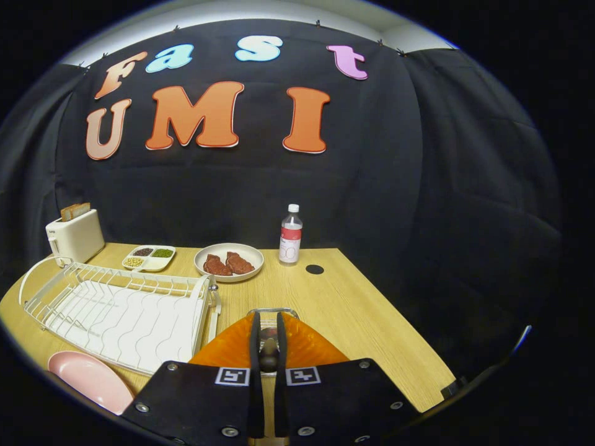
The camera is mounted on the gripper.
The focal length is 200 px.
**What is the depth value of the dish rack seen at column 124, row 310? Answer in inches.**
10.1

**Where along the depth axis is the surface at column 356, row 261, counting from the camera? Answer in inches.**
32.8

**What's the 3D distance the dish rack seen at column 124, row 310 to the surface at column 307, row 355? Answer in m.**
0.408

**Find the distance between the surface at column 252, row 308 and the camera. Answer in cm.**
37.2

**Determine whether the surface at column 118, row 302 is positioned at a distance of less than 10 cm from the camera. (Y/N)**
N

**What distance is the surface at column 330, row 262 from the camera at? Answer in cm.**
62.9

